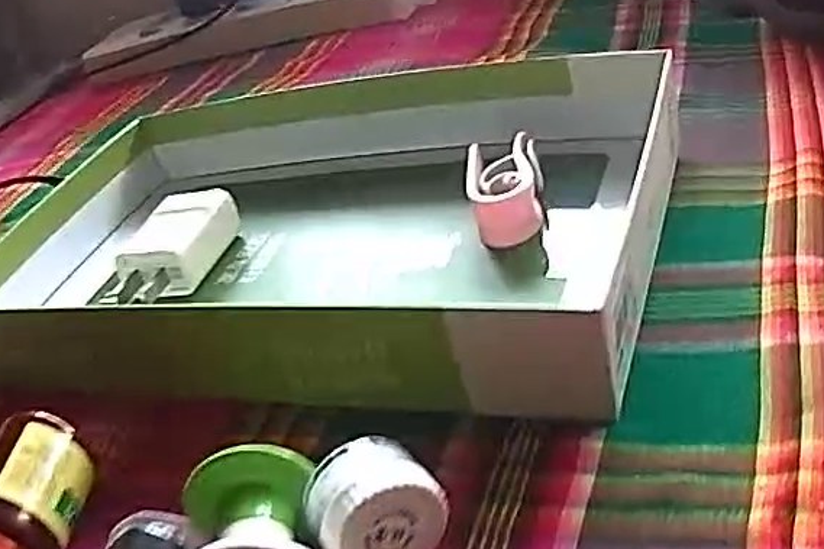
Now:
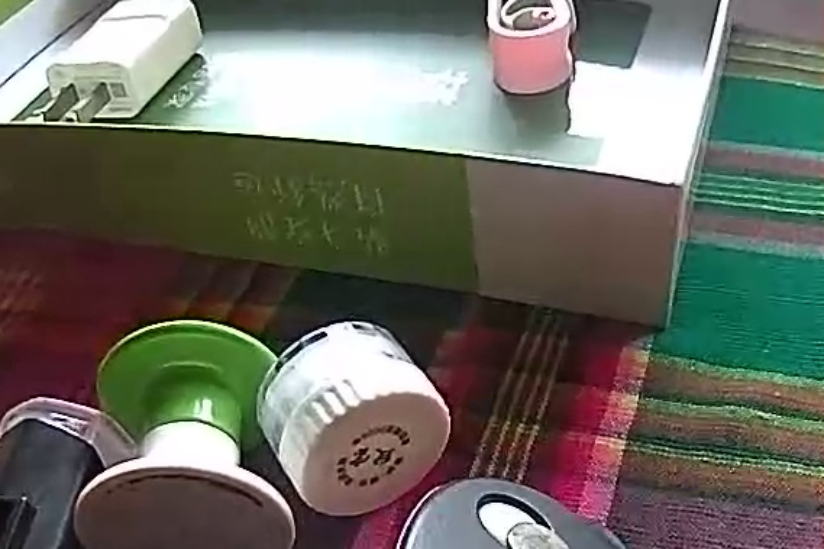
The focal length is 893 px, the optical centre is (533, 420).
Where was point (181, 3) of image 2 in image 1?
[220, 195]
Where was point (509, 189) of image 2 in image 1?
[481, 331]
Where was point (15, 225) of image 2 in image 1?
[98, 387]
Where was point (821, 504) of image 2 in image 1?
[738, 540]
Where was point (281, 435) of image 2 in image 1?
[322, 523]
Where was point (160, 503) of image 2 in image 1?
out of view
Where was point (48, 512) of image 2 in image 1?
out of view
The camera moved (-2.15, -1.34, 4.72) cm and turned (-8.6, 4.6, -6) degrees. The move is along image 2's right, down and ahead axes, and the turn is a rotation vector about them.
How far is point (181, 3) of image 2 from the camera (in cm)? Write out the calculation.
Same point in image 1: (220, 195)
Lens distortion: too large to triangulate
Depth by eye ≈ 23.8 cm
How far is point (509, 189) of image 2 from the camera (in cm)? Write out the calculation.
Same point in image 1: (481, 331)
Lens distortion: small
Without the rotation = (481, 331) rotated by (8.6, -4.6, 6) degrees = (423, 182)
Parallax in x = 423 − 509 = -86 px
Pixels from centre = 423 − 533 = -110 px
Depth = (focal length × move right − pixels from centre × move ahead) / parallax = (893 × (-2.15) − (-110) × 4.72) / (-86) = (-1919.95 − (-519.2)) / (-86) = -1400.75 / (-86) = 16.3 cm
